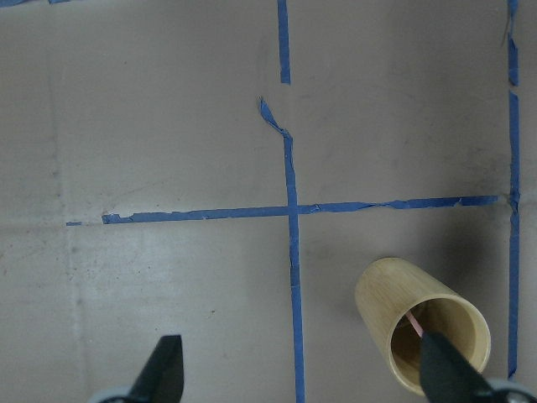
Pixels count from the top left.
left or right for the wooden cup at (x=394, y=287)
Right
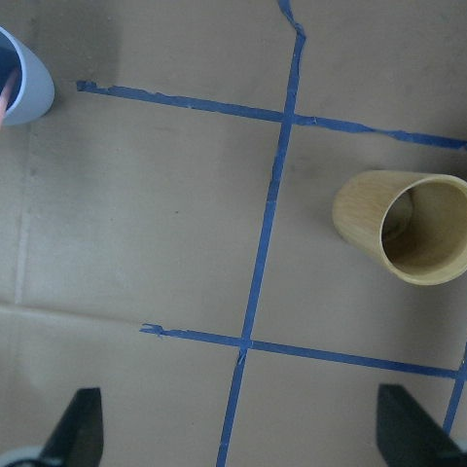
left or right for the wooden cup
Right
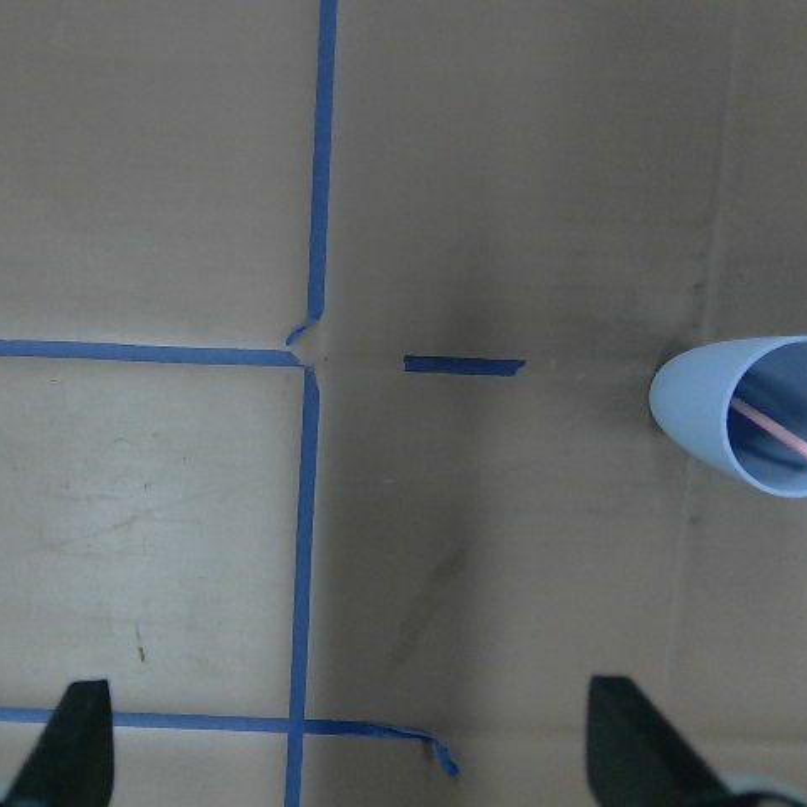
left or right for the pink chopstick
Right
